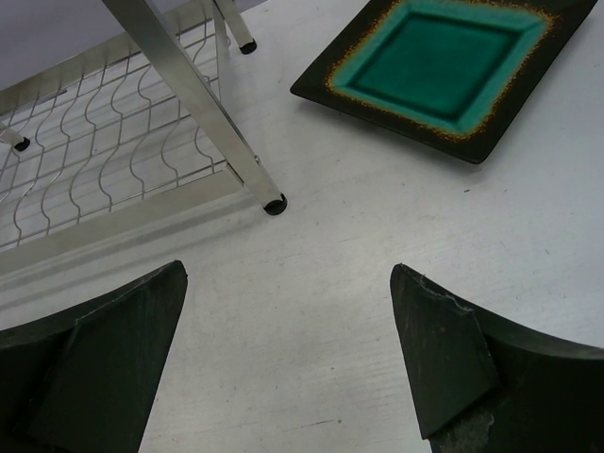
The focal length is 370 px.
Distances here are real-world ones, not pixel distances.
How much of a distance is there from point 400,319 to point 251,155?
0.193 m

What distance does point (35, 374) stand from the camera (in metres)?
0.067

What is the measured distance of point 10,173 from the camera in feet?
1.752

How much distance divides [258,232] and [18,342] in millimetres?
278

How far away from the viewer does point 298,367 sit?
278 millimetres

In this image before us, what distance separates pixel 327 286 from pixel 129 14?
221 millimetres

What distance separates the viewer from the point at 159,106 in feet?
1.613

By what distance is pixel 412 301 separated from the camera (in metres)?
0.122

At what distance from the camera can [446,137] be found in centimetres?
30.7

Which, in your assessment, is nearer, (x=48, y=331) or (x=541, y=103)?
(x=48, y=331)

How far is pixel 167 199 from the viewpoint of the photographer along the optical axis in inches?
12.06

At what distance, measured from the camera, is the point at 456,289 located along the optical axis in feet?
0.879

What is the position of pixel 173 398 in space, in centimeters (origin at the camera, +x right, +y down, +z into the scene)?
(-10.5, 13.6, 29.8)

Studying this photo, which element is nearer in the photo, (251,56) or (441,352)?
(441,352)

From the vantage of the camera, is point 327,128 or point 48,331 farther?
point 327,128

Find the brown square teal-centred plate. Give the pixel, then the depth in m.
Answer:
(439, 57), 0.361 m

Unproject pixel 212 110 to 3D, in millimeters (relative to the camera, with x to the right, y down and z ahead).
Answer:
(-60, -81, 246)

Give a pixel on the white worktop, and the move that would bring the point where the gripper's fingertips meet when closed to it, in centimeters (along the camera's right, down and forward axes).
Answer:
(311,377), offset (1.3, 9.1, 12.2)

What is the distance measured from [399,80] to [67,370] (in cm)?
36.7
